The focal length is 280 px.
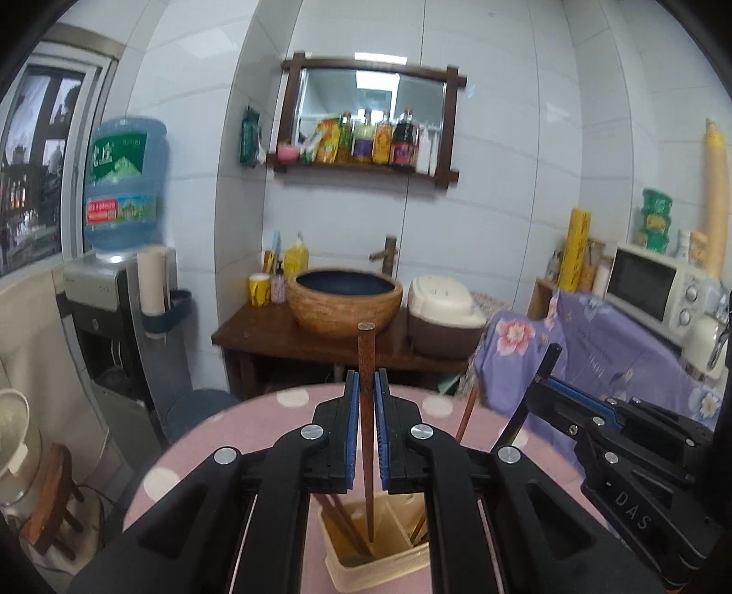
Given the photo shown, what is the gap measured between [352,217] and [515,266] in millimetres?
780

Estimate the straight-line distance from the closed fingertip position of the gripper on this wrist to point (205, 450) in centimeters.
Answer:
43.5

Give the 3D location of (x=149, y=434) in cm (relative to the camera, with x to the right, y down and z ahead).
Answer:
(-71.7, 42.2, 64.6)

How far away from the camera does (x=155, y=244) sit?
2.288 ft

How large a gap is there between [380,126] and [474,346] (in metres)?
0.854

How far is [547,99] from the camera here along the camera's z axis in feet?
2.858

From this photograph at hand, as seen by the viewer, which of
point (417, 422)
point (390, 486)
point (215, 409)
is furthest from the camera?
point (215, 409)

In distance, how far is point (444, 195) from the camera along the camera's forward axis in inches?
42.39

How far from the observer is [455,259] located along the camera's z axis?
117.0cm

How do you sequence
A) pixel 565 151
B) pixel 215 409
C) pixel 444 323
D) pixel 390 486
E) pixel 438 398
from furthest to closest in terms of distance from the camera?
pixel 565 151
pixel 215 409
pixel 444 323
pixel 438 398
pixel 390 486

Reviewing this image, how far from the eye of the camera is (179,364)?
0.829 m

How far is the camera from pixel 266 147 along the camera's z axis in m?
0.968

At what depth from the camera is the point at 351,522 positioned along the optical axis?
21.2 cm

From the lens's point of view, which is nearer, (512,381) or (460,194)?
(512,381)

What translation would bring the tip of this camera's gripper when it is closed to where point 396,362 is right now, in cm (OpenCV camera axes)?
(8.5, 12.3, 65.7)

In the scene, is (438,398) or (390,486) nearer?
(390,486)

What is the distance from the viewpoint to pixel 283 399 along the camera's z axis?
21.94 inches

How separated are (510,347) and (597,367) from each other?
371 mm

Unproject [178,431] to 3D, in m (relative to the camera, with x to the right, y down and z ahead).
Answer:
(-0.598, 0.396, 0.676)

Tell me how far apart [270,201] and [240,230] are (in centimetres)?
24.1

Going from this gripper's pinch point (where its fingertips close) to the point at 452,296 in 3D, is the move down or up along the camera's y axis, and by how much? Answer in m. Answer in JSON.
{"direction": "up", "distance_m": 0.063}

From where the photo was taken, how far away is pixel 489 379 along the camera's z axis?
769 mm

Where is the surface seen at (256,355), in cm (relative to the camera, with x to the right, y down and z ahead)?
(-35.4, 15.8, 84.7)

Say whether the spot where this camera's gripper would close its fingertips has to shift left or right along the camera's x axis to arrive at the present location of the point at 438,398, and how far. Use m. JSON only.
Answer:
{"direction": "right", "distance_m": 0.169}

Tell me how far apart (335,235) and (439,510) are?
3.761ft

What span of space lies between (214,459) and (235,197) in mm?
953

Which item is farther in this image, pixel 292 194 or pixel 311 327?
pixel 292 194
